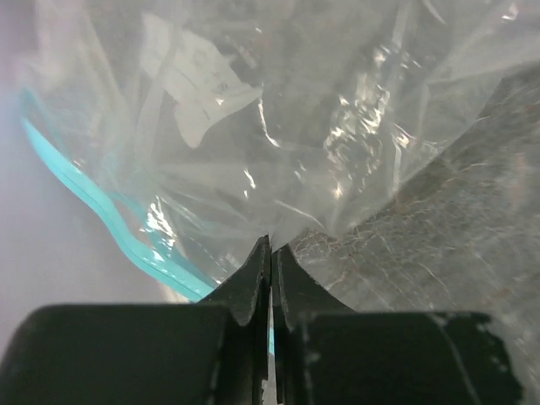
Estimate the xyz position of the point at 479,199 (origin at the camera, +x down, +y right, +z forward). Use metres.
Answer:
(-0.001, 0.097, 0.156)

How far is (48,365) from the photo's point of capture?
1.21 inches

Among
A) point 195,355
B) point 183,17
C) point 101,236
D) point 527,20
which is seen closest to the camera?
point 195,355

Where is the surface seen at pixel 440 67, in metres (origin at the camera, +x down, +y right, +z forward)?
(-0.062, 0.078, 0.154)

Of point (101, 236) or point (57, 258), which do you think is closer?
point (57, 258)

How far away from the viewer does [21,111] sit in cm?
24.7

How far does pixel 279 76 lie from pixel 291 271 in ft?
0.388

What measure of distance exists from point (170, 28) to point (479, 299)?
0.226m

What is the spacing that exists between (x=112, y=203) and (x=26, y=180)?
2.24 inches

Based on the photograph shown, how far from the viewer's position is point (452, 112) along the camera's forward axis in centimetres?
15.5

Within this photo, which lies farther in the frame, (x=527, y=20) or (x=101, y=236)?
(x=101, y=236)

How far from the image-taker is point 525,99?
0.470ft

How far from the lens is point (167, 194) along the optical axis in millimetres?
224

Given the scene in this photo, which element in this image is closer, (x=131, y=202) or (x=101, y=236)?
(x=131, y=202)

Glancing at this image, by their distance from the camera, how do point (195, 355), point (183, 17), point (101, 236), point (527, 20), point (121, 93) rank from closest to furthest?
point (195, 355), point (527, 20), point (183, 17), point (121, 93), point (101, 236)

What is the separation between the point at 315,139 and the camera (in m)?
0.181

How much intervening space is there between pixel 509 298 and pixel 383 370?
0.165m

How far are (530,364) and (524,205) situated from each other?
7.6 centimetres

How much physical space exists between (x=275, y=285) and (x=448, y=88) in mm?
124

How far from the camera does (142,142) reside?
227 millimetres

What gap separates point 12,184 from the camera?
223 mm

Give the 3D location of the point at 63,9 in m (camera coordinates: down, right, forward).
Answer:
(-0.140, -0.150, 0.248)

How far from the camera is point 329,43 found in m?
0.171
